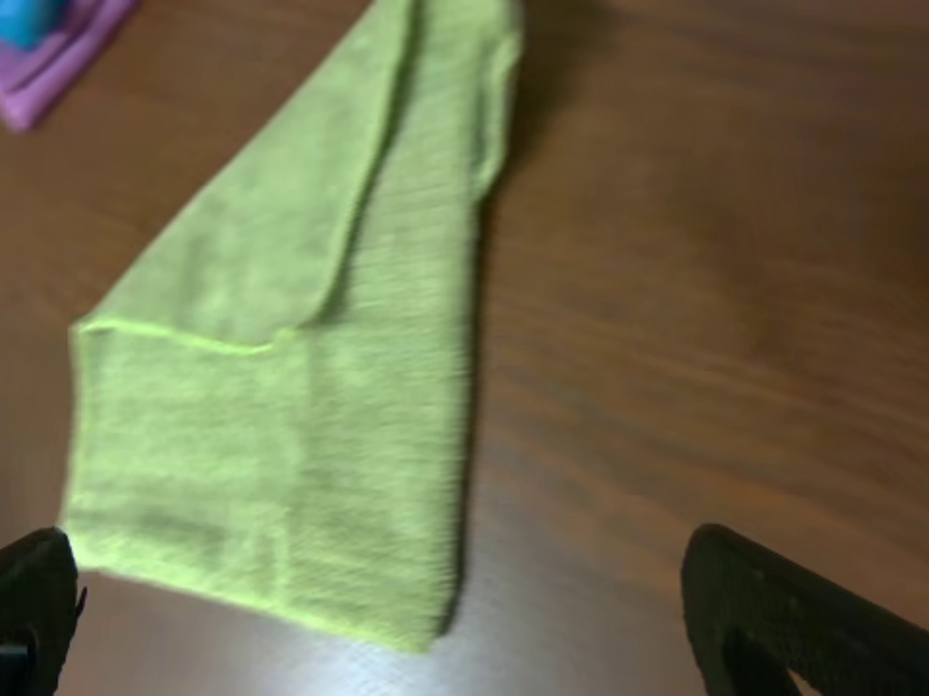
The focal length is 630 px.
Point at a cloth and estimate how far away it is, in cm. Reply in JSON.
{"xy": [271, 345], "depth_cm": 29.1}
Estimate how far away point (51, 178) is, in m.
0.390
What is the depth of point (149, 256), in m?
0.333
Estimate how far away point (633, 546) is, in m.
0.221
